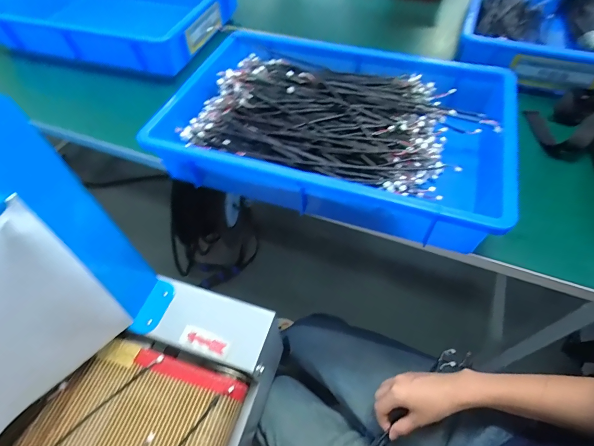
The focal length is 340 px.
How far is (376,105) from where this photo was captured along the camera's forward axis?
458 millimetres

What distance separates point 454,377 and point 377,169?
28.2cm

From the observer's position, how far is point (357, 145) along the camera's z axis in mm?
421

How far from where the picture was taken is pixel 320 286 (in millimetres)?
1190

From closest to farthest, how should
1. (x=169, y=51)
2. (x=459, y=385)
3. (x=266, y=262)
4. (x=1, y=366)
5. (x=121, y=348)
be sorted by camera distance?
(x=1, y=366)
(x=459, y=385)
(x=121, y=348)
(x=169, y=51)
(x=266, y=262)

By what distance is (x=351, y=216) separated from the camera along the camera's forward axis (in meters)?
0.410

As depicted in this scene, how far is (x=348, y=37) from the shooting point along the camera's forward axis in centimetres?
113.8

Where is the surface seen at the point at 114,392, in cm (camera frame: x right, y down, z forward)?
(-23.8, 22.0, 44.7)

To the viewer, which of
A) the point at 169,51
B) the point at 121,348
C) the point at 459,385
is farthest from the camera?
the point at 169,51

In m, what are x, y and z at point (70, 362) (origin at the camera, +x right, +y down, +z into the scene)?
(-0.278, 0.171, 0.421)

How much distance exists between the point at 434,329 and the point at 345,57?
2.896 feet

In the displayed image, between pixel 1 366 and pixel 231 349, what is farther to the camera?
pixel 231 349

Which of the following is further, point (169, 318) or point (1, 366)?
point (169, 318)

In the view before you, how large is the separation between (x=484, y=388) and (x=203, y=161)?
438mm

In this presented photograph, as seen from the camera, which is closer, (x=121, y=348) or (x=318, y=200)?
(x=318, y=200)

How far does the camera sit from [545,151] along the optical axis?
484 mm

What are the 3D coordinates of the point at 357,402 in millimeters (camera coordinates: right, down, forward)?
(94, 277, 530)

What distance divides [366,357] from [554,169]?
15.29 inches

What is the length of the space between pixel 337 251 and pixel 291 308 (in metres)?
0.317

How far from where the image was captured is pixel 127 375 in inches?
18.03

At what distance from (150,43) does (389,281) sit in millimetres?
873

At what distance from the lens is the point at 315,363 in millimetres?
577

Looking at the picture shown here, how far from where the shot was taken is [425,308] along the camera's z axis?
42.14 inches
